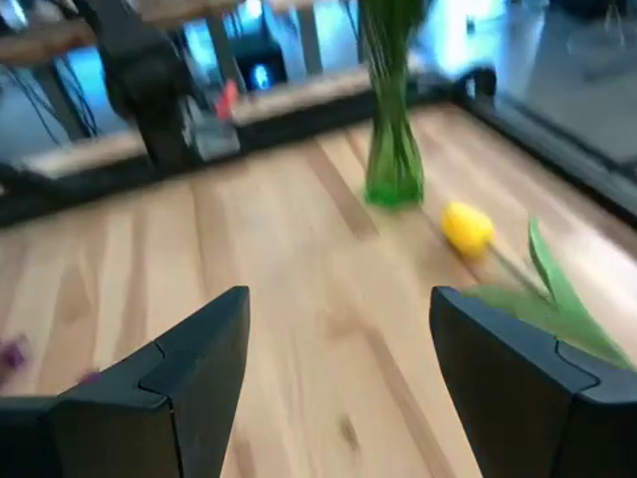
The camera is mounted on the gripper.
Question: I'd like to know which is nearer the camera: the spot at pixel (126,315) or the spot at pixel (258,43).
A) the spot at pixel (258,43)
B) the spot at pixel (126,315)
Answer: B) the spot at pixel (126,315)

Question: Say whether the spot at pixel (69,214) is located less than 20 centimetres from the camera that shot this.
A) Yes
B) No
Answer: B) No

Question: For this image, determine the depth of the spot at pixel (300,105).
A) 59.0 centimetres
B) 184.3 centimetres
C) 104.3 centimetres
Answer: A) 59.0 centimetres

